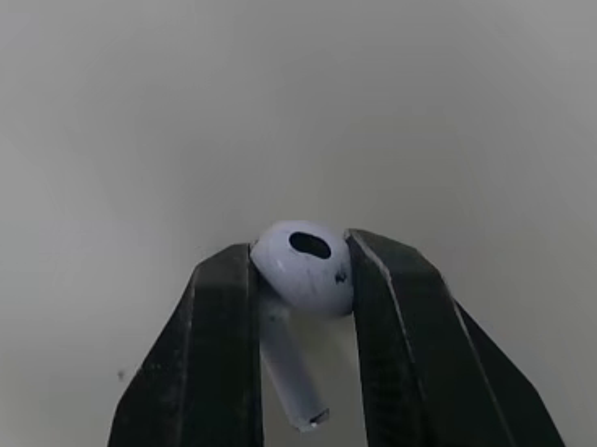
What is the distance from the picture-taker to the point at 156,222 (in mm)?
106

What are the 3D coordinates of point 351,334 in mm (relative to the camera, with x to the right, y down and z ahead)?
(8, 18, 103)

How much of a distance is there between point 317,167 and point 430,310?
0.138ft

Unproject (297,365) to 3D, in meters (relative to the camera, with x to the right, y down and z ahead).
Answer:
(0.000, 0.022, 0.099)

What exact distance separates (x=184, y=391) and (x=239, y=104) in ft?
0.189

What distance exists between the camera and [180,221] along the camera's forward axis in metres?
0.106

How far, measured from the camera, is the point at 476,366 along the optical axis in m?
0.068

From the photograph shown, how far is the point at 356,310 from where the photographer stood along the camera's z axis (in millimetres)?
90

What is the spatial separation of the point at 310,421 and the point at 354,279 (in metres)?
0.024

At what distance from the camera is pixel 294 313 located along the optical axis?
0.330 feet

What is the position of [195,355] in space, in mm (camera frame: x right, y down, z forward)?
(-11, 14, 68)

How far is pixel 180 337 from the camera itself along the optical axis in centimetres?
7.1

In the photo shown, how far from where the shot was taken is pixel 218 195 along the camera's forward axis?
4.21 inches

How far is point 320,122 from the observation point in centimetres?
10.9

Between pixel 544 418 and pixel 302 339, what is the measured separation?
0.143ft

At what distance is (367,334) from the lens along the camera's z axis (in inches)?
3.27

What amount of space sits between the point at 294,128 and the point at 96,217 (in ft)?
0.122
